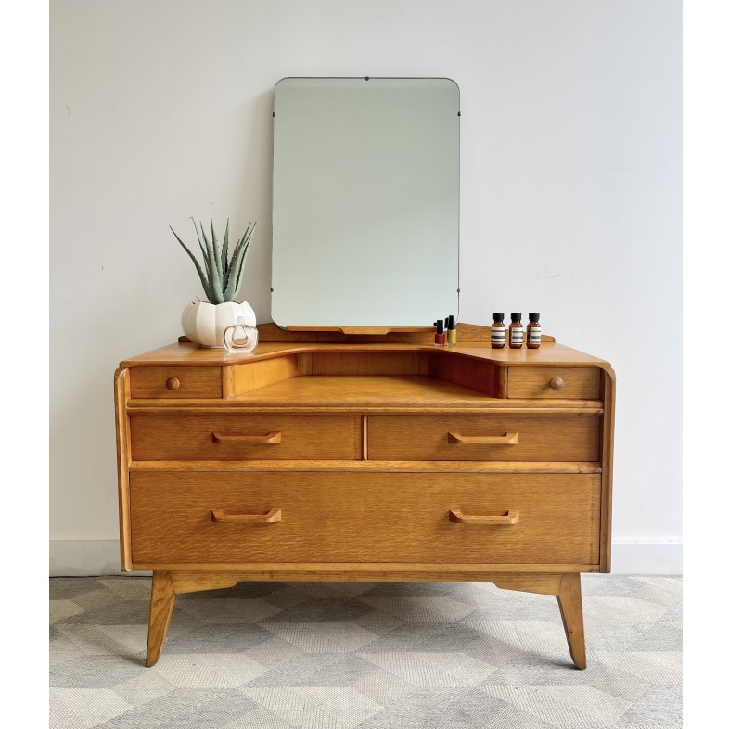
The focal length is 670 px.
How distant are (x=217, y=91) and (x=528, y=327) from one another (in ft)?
4.74

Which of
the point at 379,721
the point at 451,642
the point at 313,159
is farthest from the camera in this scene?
the point at 313,159

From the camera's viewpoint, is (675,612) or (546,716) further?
(675,612)

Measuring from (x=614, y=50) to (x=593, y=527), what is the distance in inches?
68.9

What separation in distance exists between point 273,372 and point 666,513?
1.64 metres

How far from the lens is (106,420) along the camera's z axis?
8.51ft

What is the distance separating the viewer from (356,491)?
188 centimetres

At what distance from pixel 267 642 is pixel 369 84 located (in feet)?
6.40

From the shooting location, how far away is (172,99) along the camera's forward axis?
98.2 inches

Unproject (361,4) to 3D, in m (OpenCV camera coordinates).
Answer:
(-0.01, -1.32, 2.44)

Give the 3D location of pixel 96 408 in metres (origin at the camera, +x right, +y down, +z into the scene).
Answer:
(-1.04, 0.17, 2.60)

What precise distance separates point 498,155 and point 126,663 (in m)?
2.12

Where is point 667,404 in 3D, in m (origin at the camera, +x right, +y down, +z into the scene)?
(1.18, 0.16, 2.58)

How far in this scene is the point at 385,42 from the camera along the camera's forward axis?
245 centimetres

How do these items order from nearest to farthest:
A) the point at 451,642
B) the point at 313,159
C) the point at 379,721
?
the point at 379,721 → the point at 451,642 → the point at 313,159

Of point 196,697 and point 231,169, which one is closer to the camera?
point 196,697

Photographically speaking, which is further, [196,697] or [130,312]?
[130,312]

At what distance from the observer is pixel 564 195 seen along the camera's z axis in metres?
2.51

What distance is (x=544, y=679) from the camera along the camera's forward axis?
1.87 meters

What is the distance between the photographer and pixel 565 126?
2489 millimetres

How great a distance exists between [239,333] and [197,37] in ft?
3.89

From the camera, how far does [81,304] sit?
2557mm

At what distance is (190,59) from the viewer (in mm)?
2479
